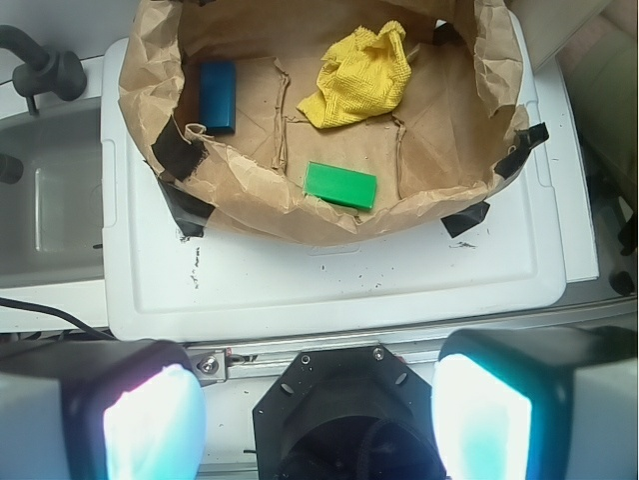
Work out how far pixel x=61, y=336 is from the camera's viewpoint.
Answer:
about 30.3 centimetres
Give a pixel on the yellow cloth, and its distance along the optical axis in cm. It may not be in the frame, in which case answer 'missing'.
Answer:
x=364, y=74, 26.3 centimetres
Estimate the distance between the camera and pixel x=55, y=178.
Answer:
about 37.6 centimetres
Need depth of the white lid @ x=328, y=285 from the camera. It may not be in the frame, in which case answer 'missing'.
Answer:
about 28.3 centimetres
